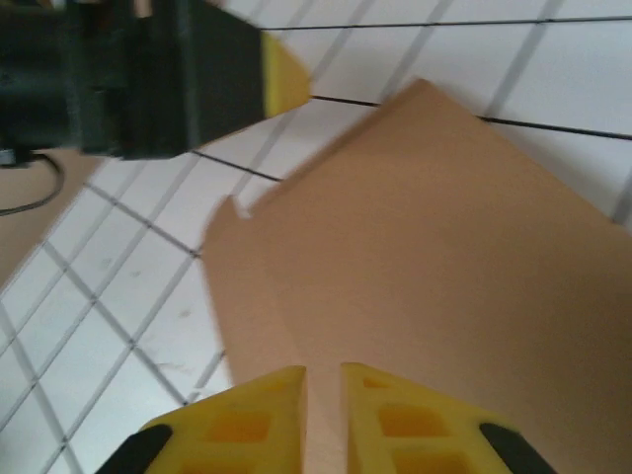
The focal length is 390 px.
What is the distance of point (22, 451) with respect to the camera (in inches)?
14.28

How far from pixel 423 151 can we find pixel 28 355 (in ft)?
1.54

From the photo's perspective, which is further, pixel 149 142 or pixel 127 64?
pixel 149 142

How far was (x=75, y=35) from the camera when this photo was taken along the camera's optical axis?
0.13 meters

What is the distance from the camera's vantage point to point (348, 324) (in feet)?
0.70

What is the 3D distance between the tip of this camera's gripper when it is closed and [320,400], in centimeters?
11.3

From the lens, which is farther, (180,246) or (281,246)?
(180,246)

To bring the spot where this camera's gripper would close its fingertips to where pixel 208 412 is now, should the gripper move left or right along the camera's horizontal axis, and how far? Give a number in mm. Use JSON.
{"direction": "left", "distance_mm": 21}

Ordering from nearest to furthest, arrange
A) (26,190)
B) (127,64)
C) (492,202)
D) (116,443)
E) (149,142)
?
(127,64)
(149,142)
(492,202)
(116,443)
(26,190)

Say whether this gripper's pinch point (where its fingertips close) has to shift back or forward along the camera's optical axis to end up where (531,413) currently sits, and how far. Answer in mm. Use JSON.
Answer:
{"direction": "forward", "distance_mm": 64}

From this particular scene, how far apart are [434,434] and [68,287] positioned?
1.648 ft

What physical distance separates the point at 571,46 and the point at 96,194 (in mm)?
558

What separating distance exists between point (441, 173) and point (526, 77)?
134 mm

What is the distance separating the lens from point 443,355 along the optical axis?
0.600ft

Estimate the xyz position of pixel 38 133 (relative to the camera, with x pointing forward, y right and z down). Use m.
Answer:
(0.152, -0.109, -0.042)

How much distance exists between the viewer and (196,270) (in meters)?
0.37

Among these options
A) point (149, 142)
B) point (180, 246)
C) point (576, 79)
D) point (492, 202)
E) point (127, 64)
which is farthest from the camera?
point (180, 246)

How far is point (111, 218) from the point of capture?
48.5cm

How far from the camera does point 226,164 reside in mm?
423

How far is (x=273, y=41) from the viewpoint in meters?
0.16

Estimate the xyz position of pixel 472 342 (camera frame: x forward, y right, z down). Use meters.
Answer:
(0.180, 0.073, 0.047)

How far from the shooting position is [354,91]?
0.38 metres

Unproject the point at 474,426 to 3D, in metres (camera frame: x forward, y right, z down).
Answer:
(0.062, 0.026, 0.030)

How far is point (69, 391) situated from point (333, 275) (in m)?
0.31

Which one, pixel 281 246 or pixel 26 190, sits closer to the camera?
pixel 281 246

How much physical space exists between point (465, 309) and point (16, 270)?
0.61 m

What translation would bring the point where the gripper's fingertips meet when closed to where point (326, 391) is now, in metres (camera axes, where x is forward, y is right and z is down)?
(0.104, 0.003, 0.042)
